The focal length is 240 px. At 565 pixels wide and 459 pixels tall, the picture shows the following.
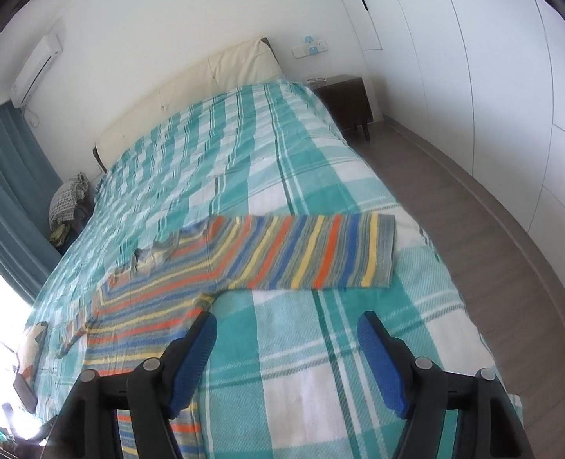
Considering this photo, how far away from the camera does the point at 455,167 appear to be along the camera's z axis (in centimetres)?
93.9

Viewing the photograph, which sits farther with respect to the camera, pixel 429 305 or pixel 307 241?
pixel 307 241

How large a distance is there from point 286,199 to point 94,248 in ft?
3.106

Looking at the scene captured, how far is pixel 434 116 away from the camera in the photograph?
0.956 m

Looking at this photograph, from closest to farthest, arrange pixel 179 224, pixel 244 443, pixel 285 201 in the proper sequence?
1. pixel 244 443
2. pixel 285 201
3. pixel 179 224

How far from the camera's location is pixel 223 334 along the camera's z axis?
27.7cm

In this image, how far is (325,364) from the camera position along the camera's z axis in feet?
0.661

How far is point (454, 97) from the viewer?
0.718 meters

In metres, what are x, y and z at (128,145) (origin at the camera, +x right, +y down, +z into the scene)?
(-1.218, -0.695, 1.551)

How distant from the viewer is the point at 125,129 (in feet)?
4.904

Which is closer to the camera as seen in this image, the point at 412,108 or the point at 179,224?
the point at 179,224

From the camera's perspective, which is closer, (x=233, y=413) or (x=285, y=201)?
(x=233, y=413)

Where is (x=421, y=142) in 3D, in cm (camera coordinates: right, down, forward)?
(83.0, -54.4, 121.3)

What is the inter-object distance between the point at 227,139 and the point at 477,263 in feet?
3.684

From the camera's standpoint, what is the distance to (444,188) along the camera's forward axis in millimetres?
946

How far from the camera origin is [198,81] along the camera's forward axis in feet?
4.451

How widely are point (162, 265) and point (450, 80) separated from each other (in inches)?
47.52

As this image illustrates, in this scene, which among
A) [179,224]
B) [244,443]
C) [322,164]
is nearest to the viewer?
[244,443]

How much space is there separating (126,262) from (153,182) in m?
0.729

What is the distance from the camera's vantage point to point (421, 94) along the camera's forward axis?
3.199ft

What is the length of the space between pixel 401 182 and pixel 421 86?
0.553 metres

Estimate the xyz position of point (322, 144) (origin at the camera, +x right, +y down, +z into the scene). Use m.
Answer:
(0.092, -0.201, 0.539)

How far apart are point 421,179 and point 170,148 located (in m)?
1.410
